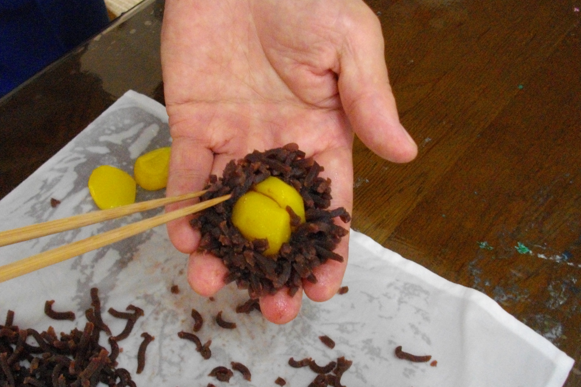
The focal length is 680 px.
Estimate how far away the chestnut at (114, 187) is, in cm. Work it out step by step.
Endpoints: (88, 187), (136, 187)
Real span ≈ 2.8 cm
Span in the image = 136 - 88 = 48 px
Distance from the camera = focal length * real span / span in the image = 680 * 2.8 / 48 = 39.7 cm
